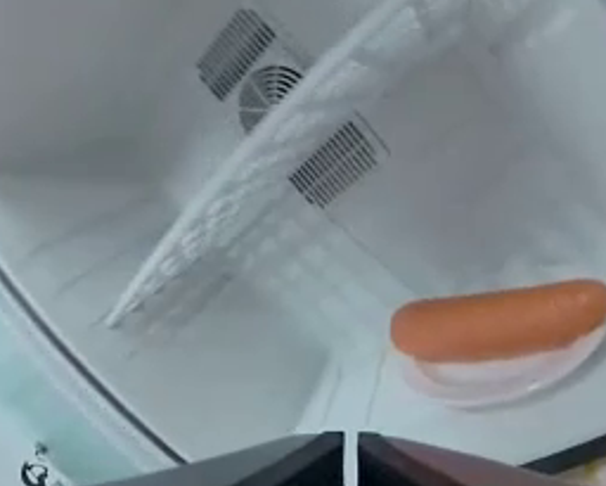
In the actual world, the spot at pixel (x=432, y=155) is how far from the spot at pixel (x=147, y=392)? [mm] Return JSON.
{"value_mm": 319}
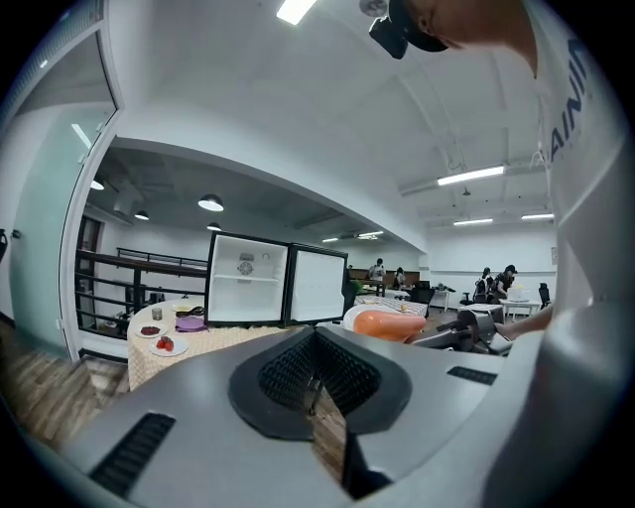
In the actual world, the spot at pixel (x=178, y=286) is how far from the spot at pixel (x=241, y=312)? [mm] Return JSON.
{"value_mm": 4204}
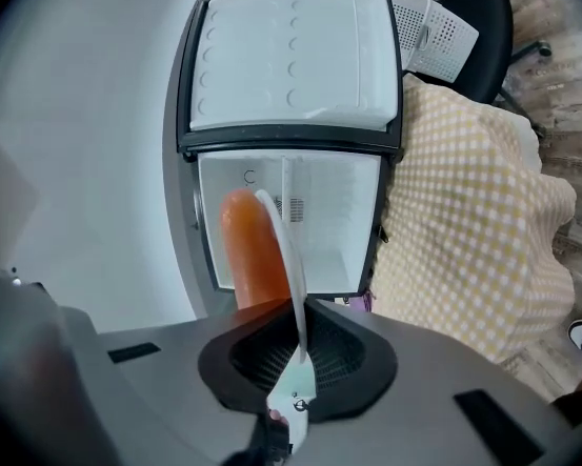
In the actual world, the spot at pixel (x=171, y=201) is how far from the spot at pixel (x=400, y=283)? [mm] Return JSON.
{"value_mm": 1505}
